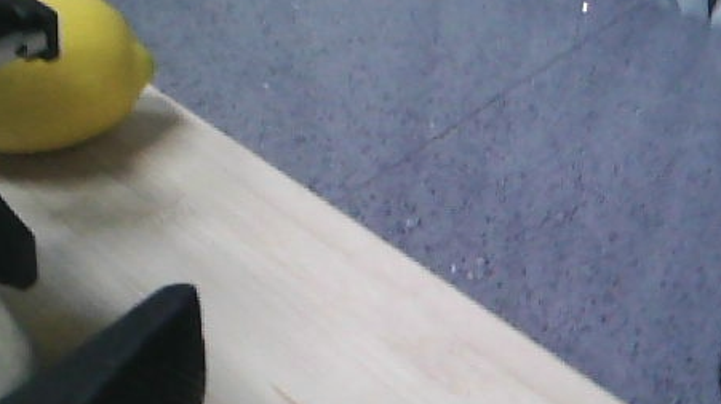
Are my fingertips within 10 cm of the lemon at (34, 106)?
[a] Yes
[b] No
b

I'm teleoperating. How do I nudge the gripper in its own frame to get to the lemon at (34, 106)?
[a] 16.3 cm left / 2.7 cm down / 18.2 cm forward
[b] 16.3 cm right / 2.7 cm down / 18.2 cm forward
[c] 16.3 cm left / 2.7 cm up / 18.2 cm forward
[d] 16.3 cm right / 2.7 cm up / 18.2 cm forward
a

